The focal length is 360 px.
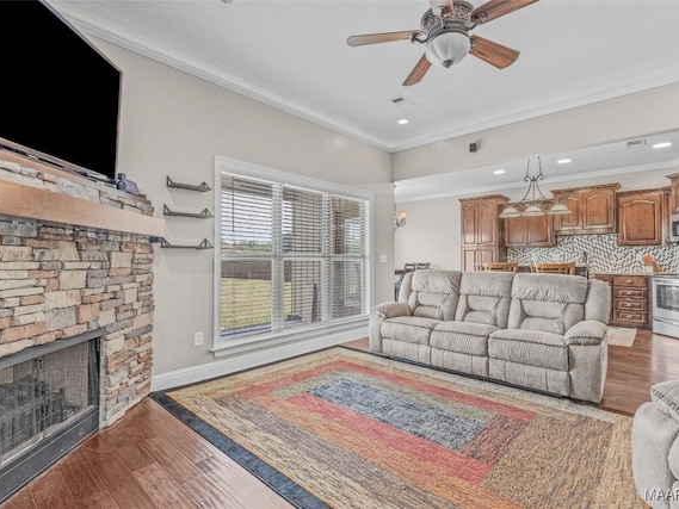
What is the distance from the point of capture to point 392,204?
18.6 ft

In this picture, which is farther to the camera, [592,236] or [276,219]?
[592,236]

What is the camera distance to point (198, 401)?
9.40 ft

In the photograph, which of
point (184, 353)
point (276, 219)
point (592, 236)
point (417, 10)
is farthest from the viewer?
point (592, 236)

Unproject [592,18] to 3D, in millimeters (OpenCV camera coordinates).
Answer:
(1927, -1799, 2739)

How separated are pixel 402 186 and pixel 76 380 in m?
6.79

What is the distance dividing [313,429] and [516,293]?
257 cm

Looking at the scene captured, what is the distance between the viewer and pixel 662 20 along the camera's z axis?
9.04ft

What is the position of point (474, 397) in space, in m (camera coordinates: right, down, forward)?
(1.12, 1.19, 2.98)

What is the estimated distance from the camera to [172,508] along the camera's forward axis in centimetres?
168

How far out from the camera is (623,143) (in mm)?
5060

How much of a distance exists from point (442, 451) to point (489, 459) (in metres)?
0.27

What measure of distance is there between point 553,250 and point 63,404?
7.92 m

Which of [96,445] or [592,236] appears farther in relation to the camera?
[592,236]

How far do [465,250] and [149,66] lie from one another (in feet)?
22.4

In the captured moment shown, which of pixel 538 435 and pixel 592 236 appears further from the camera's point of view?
pixel 592 236

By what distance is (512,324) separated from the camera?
3.67 meters

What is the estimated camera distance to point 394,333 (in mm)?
3981

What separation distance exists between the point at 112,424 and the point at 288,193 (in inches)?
108

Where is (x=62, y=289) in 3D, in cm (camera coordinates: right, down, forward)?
(-158, 20, 205)

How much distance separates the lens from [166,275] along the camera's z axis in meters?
3.13

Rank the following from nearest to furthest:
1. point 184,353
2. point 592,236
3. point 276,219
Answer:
1. point 184,353
2. point 276,219
3. point 592,236

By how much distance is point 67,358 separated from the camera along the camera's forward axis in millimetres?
2197
